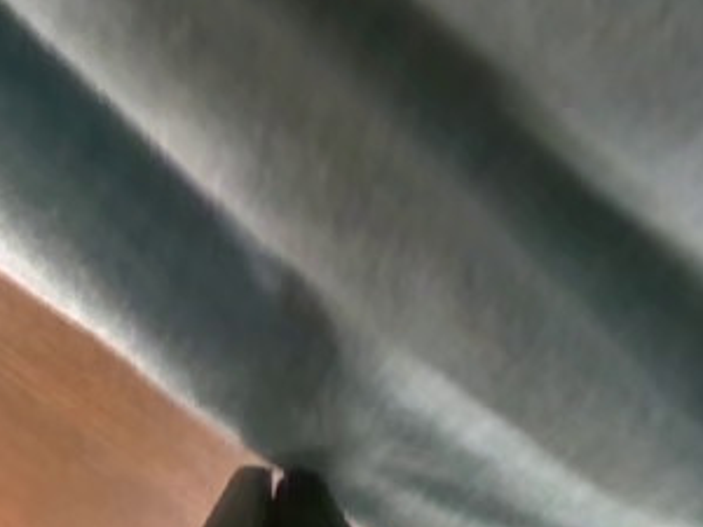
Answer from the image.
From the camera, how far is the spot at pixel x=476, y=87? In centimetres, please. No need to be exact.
Depth: 8 centimetres.
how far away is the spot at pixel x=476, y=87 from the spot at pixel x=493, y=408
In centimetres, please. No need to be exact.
Looks like 4 centimetres.
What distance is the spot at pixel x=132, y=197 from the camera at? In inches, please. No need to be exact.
Its depth is about 4 inches.
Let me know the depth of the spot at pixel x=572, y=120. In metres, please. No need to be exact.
0.08 metres, roughly.
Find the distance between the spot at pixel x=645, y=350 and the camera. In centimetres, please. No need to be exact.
Depth: 9 centimetres.
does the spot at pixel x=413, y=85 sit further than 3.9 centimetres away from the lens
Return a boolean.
true
